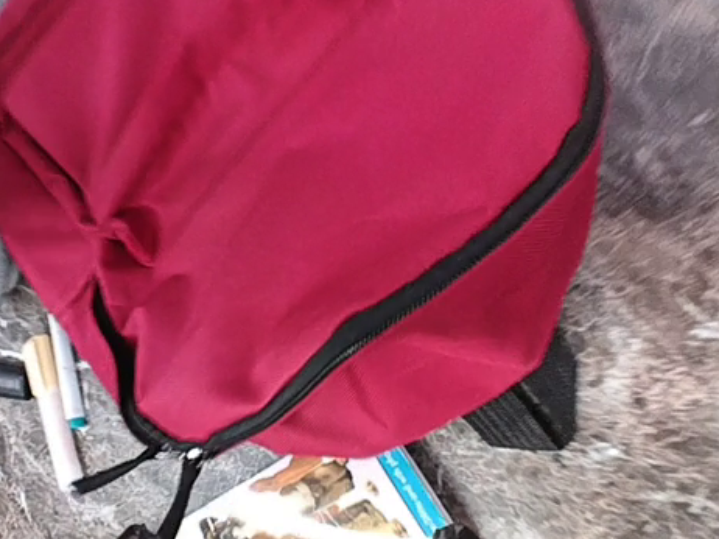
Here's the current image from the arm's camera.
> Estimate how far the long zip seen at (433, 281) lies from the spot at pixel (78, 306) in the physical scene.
10.3 inches
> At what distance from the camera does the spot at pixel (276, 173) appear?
10.4 inches
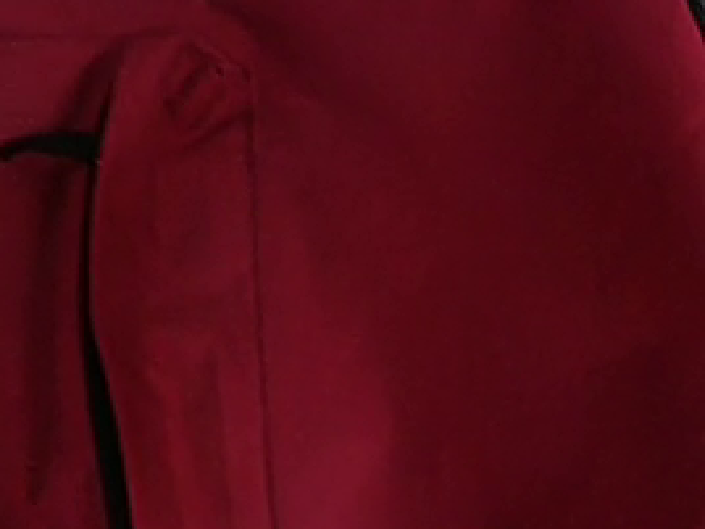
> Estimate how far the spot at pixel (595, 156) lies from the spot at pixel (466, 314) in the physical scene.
2.6 inches
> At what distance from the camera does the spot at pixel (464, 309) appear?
11.1 inches
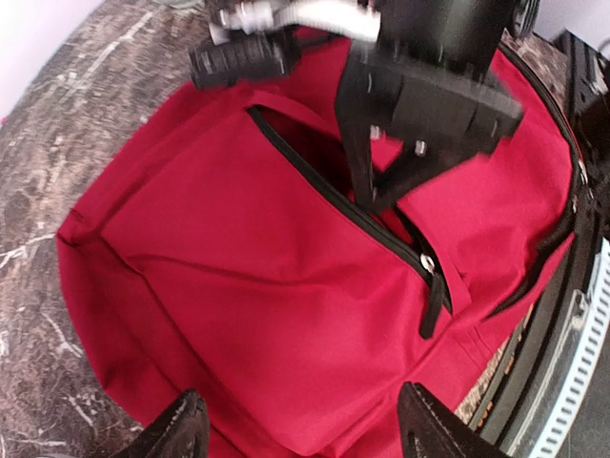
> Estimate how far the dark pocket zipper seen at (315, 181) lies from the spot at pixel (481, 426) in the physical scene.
10.1 inches
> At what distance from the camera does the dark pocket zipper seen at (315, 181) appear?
7.6 inches
